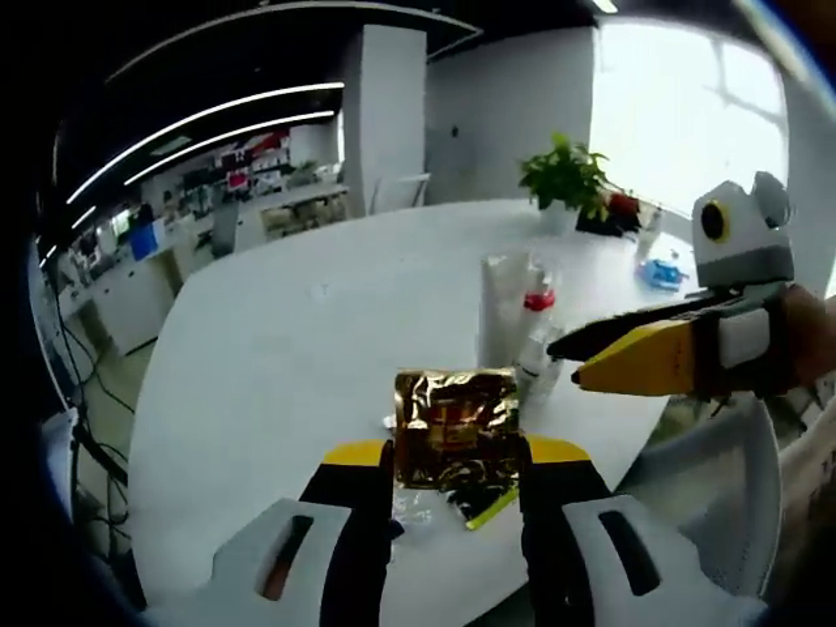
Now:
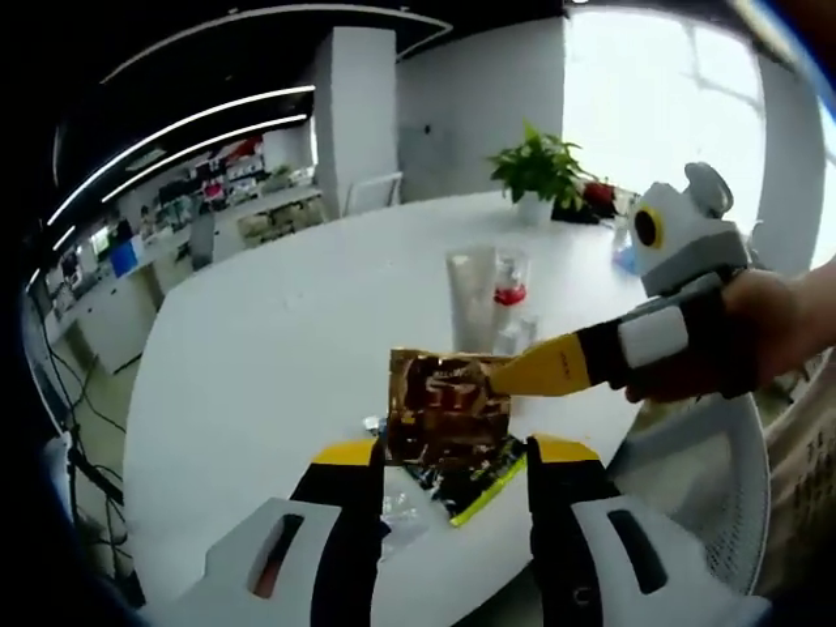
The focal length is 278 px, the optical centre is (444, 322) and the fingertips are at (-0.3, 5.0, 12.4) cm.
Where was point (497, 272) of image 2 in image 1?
[528, 276]
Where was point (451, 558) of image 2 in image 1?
[463, 562]
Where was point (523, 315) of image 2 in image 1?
[551, 321]
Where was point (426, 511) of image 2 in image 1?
[441, 513]
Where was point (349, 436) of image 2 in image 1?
[364, 435]
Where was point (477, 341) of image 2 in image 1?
[504, 344]
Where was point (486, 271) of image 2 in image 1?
[519, 274]
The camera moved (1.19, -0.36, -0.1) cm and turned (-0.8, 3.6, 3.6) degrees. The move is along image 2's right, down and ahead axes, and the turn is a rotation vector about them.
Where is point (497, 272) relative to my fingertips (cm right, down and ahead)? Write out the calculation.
Match in image 1: (528, 276)
Lens distortion: small
Without the rotation = (528, 276) rotated by (0.8, -3.6, -3.6) degrees = (506, 268)
Disparity in x = 506 - 497 = 9 px, too small to triangulate
Depth ≈ 27.0 cm
Right of the camera ≈ 5.2 cm
Down from the camera ≈ -5.0 cm
Offset = (right, down, depth) - fingertips = (5.2, -5.0, 27.0) - (-0.3, 5.0, 12.4) = (5.5, -10.0, 14.6) cm
Would closing now pinch that exact spot? no
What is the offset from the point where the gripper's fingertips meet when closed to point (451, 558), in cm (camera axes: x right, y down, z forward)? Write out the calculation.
Match in image 1: (463, 562)
Lens distortion: too large to triangulate
Depth ≈ 17.9 cm
Right of the camera ≈ 0.6 cm
Down from the camera ≈ 20.9 cm
Offset = (right, down, depth) - fingertips = (0.6, 20.9, 17.9) - (-0.3, 5.0, 12.4) = (0.9, 15.9, 5.5) cm
Would closing now pinch that exact spot? no
